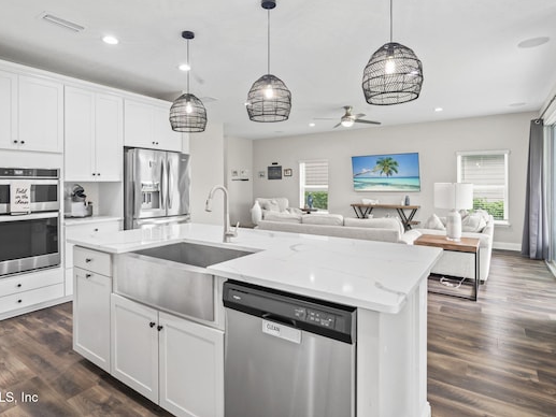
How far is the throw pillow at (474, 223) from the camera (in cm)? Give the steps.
Edges: (462, 222), (486, 222)
Real size ≈ 35.7 cm
Size in the image = 486 − 462 = 24 px
Focal length ≈ 340 px
Distance = focal length × real size ÷ size in the image = 340 × 35.7 ÷ 24 = 505.8 cm
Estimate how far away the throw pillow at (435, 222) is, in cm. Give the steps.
Edges: (424, 226), (445, 226)
Real size ≈ 31.1 cm
Size in the image = 445 − 424 = 21 px
Distance = focal length × real size ÷ size in the image = 340 × 31.1 ÷ 21 = 503.5 cm
